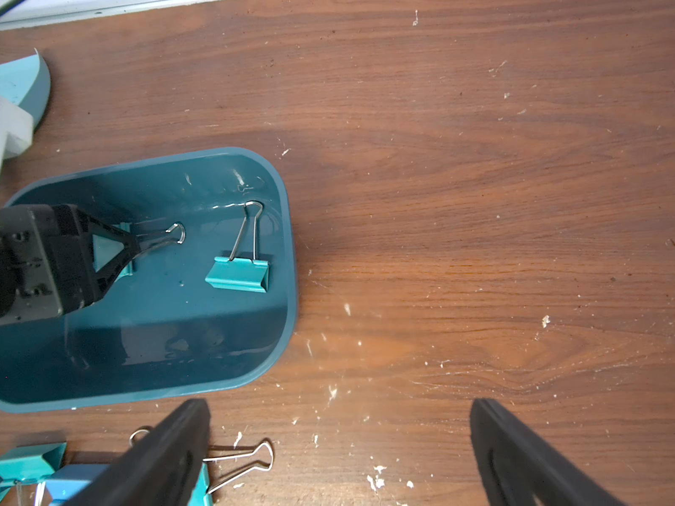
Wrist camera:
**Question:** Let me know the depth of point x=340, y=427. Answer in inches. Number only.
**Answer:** 9.4

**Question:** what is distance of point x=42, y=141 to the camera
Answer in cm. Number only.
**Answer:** 31.7

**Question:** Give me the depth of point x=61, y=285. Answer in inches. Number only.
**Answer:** 6.8

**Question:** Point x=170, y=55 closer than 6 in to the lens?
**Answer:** no

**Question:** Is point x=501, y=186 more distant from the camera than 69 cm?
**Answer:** no

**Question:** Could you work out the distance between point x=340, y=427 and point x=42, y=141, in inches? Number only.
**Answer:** 17.6

